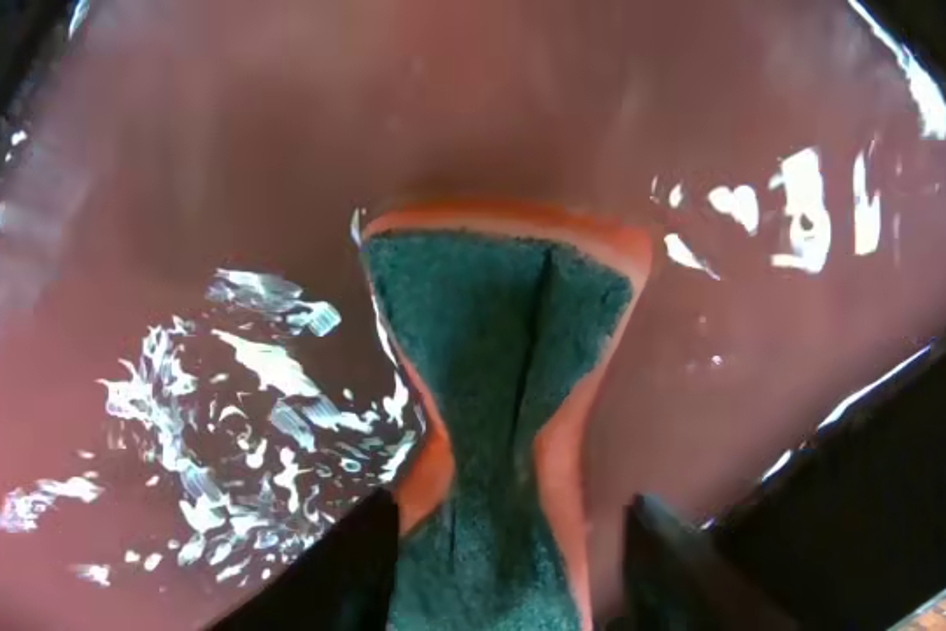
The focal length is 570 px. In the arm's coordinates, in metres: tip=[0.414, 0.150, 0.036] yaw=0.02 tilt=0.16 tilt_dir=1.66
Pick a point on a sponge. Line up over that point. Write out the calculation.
Sponge: at (494, 351)
Going straight down, the gripper lands at: (507, 497)
Error right in the image: about -0.002 m
Error up in the image: about 0.027 m
Image right, in the arm's axes = (cos(yaw), sin(yaw)) = (cos(0.02), sin(0.02)) = (1.000, 0.020)
Image up, in the arm's axes = (-sin(yaw), cos(yaw)) = (-0.020, 1.000)
Move = error right * image right + error up * image up = -0.002 * (1.000, 0.020) + 0.027 * (-0.020, 1.000) = (-0.003, 0.027) m
Goal = tip + move = (0.414, 0.150) + (-0.003, 0.027) = (0.411, 0.177) m
Distance to move = sqrt((-0.003)^2 + 0.027^2) = 0.027 m
Lined up before moving (within 0.02 m)? 0.027 >= 0.02, so no
